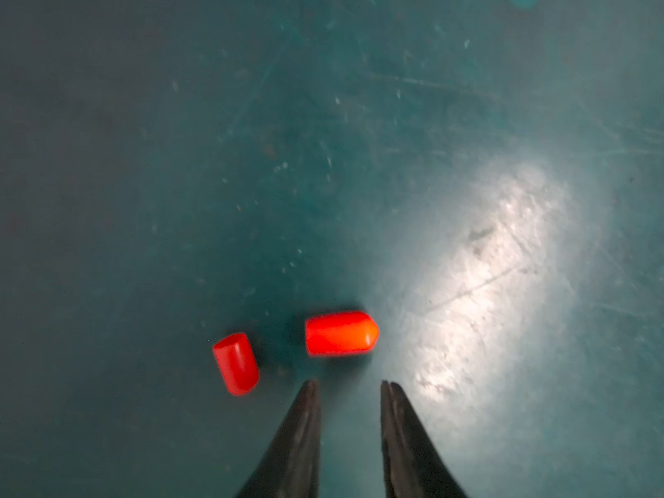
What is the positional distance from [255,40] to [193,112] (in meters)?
0.029

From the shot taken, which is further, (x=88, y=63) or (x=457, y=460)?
(x=457, y=460)

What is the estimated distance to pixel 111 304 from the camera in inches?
3.91

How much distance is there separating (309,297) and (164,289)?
0.158 feet

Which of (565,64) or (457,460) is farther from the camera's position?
(457,460)

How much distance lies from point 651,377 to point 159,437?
7.89 inches

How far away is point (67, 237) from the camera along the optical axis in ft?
0.314

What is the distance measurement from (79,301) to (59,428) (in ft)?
0.144

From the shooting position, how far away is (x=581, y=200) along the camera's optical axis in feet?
0.321

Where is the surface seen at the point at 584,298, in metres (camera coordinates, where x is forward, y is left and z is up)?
(0.104, -0.102, -0.018)

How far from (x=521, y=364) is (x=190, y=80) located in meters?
0.153

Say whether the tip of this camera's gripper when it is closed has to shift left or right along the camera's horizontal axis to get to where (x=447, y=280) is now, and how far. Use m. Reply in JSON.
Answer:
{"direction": "right", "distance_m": 0.035}

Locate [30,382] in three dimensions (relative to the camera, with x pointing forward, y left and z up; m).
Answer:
(0.102, 0.100, -0.042)

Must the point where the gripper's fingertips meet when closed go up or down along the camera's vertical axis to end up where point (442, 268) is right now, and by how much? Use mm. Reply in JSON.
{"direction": "up", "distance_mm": 42}

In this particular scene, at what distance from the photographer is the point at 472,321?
104mm

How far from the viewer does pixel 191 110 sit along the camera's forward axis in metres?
0.091

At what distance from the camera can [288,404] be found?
10.6cm

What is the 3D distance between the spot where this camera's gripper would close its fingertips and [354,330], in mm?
23

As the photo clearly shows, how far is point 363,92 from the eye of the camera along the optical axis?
0.091 m

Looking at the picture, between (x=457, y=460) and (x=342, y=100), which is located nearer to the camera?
(x=342, y=100)

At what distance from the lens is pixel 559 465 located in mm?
115

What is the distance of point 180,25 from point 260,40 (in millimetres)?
24

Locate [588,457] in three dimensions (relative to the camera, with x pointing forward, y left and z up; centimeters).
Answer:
(11.5, -11.3, -8.6)

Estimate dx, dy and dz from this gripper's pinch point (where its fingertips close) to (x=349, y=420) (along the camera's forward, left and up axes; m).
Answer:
(0.012, 0.001, -0.013)

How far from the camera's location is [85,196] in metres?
0.094
